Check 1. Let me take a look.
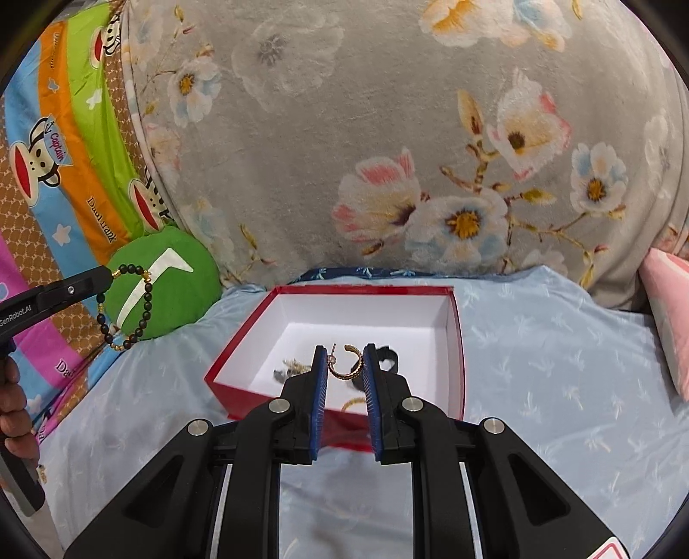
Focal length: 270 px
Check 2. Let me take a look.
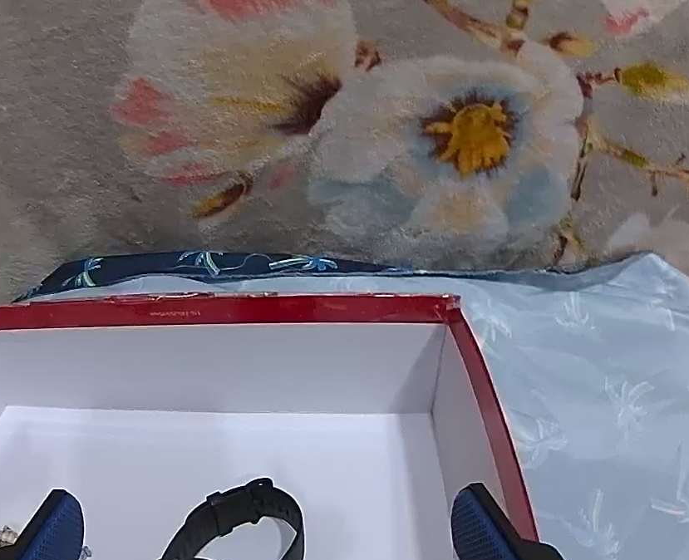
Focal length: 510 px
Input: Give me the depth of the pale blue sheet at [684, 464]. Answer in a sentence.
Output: The camera is 29.2 cm from the pale blue sheet at [684, 464].
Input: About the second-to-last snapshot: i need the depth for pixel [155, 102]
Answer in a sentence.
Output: It's 39.7 cm away.
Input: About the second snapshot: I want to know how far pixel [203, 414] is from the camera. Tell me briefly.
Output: About 32.3 cm from the camera.
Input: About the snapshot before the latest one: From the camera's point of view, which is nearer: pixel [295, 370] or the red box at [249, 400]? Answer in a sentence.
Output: It's the red box at [249, 400].
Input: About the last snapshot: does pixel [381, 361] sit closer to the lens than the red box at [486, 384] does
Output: No.
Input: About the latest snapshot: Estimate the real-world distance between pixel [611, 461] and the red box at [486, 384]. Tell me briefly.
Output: Looks like 15.1 cm.
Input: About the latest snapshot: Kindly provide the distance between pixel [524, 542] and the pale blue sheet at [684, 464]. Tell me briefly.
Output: Roughly 30.5 cm.
